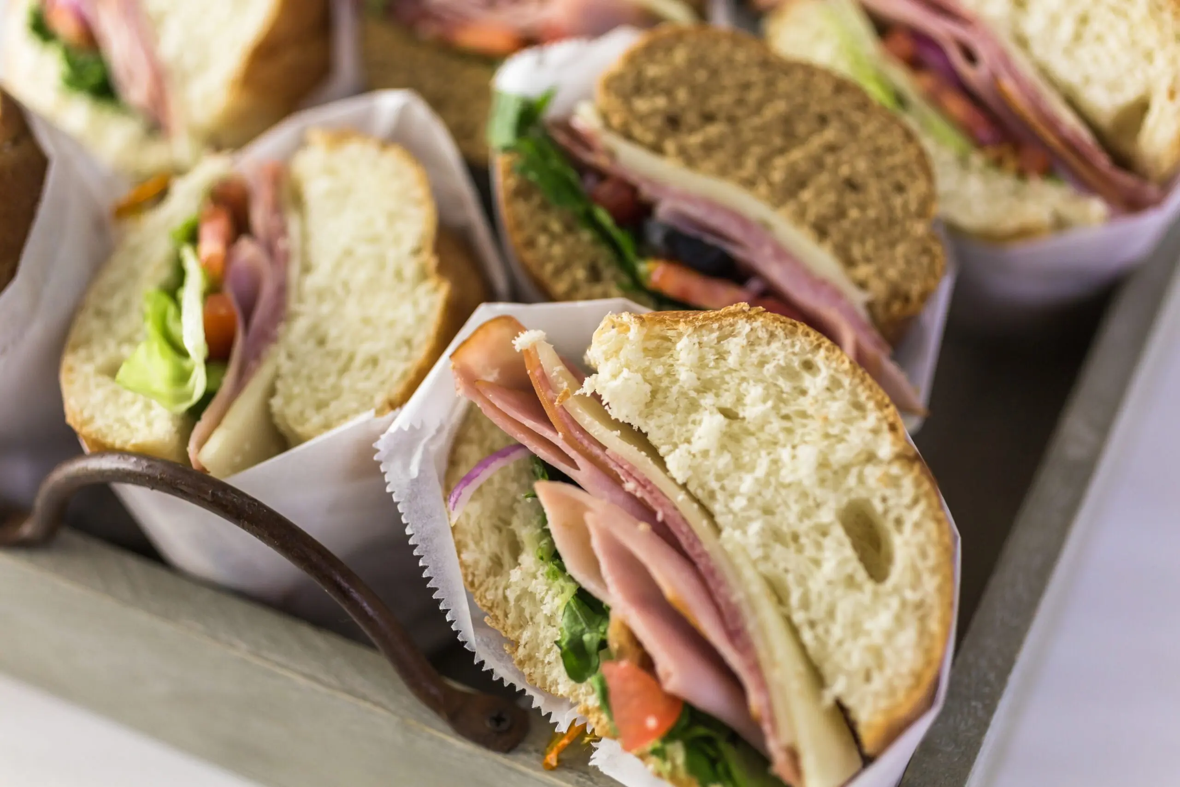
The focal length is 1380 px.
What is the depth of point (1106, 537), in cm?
34.2
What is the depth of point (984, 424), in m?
0.357
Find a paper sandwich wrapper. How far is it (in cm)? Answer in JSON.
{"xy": [346, 450], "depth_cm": 27.9}
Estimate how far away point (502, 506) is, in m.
0.266
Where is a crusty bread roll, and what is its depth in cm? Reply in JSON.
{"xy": [760, 503], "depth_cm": 24.1}
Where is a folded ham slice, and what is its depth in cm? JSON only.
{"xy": [759, 260], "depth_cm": 29.7}
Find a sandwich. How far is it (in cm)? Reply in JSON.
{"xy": [726, 192], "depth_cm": 30.2}
